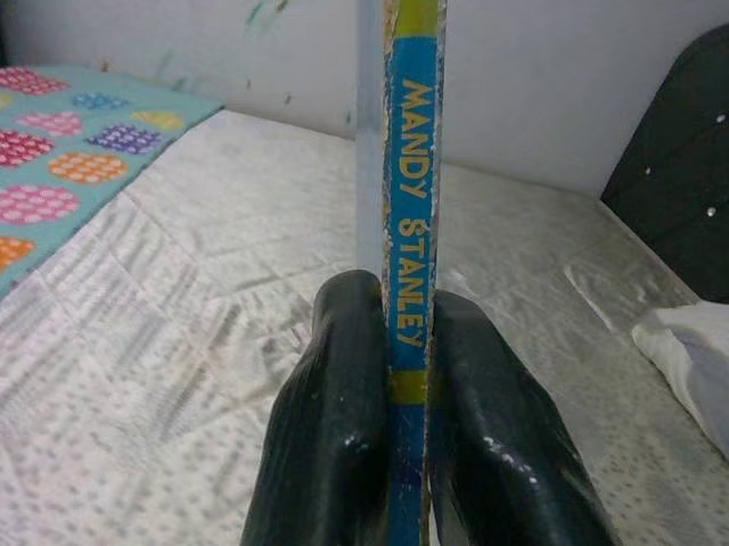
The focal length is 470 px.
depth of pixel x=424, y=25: 66 millimetres.
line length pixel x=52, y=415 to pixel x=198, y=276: 265 millimetres.
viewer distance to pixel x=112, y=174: 846 millimetres.
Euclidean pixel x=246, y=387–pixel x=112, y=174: 560 millimetres.
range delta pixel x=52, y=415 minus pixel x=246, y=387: -82 millimetres.
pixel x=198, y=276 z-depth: 663 millimetres.
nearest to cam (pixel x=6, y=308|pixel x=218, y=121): Pixel x=6, y=308.
